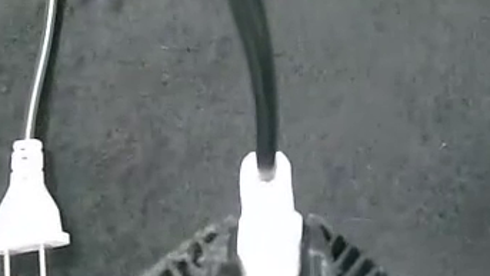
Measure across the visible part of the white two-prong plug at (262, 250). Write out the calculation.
Physical span ≈ 1.2 cm
Opposite edges: (237, 250), (300, 250)
Span in pixels = 300 − 237 = 63 px
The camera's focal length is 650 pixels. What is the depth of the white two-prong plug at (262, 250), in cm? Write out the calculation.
Depth = focal length × physical span ÷ span in pixels = 650 × 1.2 ÷ 63 = 12.4 cm
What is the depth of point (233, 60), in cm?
23.1
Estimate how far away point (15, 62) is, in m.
0.239
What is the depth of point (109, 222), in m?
0.221
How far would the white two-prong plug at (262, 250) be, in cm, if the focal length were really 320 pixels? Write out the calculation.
Depth = focal length × physical span ÷ span in pixels = 320 × 1.2 ÷ 63 = 6.1 cm
